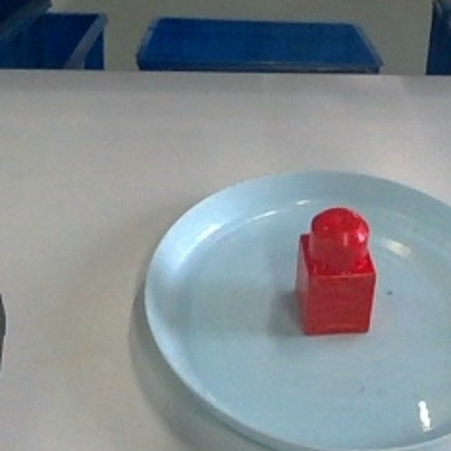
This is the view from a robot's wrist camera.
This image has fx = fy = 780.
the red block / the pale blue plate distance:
62 mm
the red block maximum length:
61 mm
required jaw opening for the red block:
33 mm
